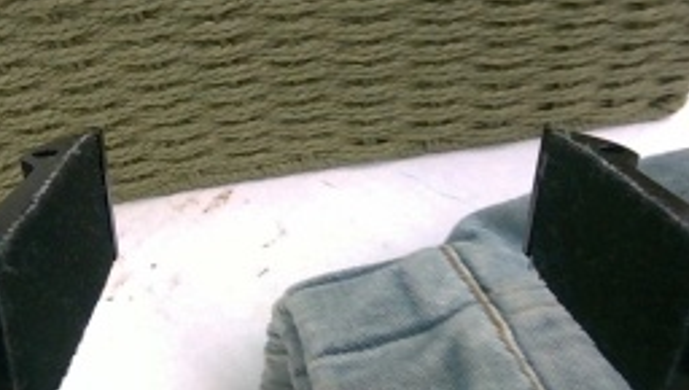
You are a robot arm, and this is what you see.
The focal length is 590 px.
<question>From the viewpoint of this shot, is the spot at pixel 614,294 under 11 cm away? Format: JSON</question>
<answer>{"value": true}</answer>
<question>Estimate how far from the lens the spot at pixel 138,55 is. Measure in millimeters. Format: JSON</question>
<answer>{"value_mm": 201}</answer>
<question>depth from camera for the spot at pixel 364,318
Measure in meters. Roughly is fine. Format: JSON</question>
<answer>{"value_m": 0.14}</answer>
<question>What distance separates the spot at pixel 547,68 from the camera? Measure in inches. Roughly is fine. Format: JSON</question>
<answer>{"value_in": 10}</answer>
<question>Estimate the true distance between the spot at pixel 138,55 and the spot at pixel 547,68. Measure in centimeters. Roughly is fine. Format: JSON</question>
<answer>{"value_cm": 16}</answer>
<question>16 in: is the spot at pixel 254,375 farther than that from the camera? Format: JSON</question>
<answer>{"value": false}</answer>
